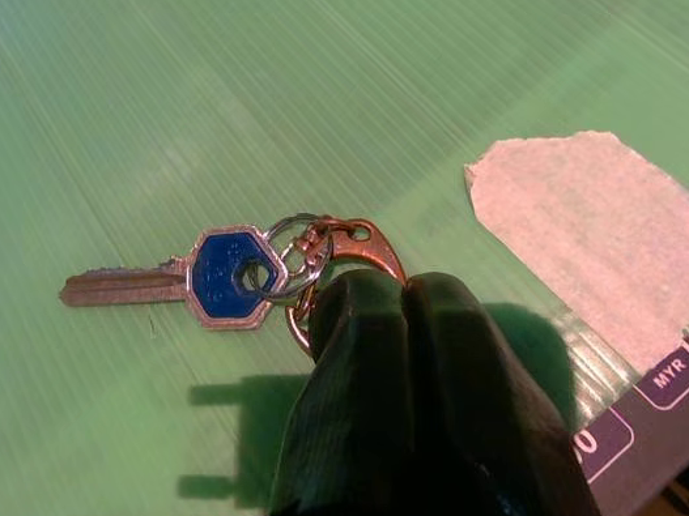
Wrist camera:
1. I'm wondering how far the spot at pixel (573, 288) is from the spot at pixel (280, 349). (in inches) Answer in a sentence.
The actual distance between the spot at pixel (280, 349) and the spot at pixel (573, 288) is close to 2.5 inches.
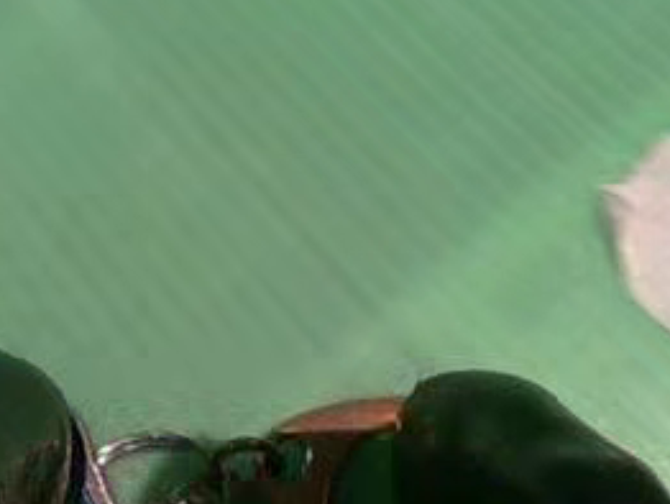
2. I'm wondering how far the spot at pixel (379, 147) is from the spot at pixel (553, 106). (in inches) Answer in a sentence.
The actual distance between the spot at pixel (553, 106) and the spot at pixel (379, 147) is close to 0.8 inches.
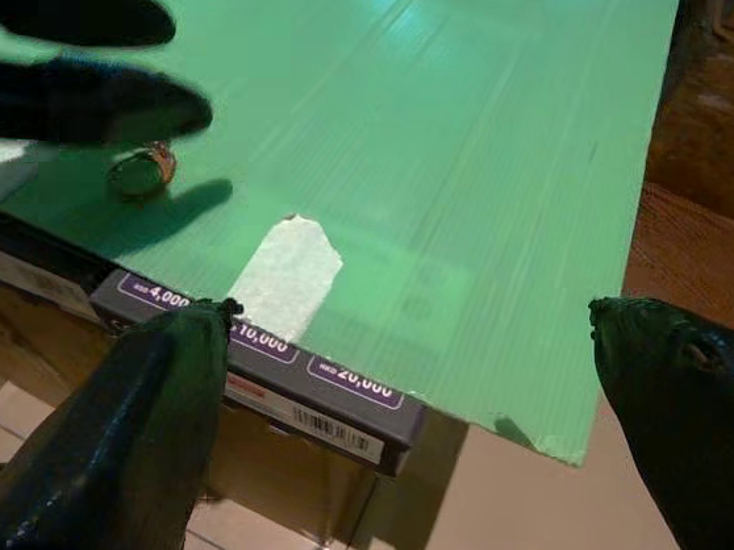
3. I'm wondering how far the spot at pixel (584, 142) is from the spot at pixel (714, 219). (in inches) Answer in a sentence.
The actual distance between the spot at pixel (714, 219) and the spot at pixel (584, 142) is close to 33.3 inches.
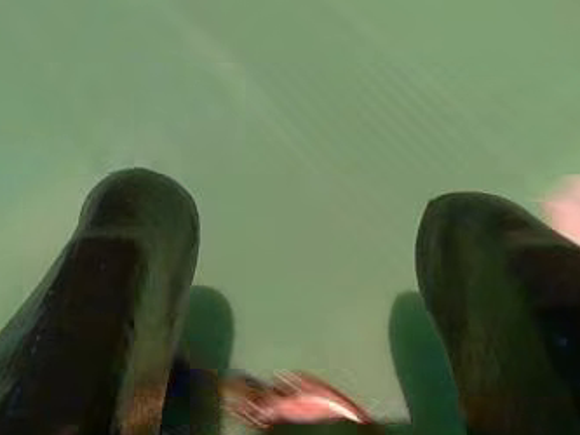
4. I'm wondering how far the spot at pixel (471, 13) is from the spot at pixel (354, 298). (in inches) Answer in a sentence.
The actual distance between the spot at pixel (354, 298) and the spot at pixel (471, 13) is close to 3.5 inches.
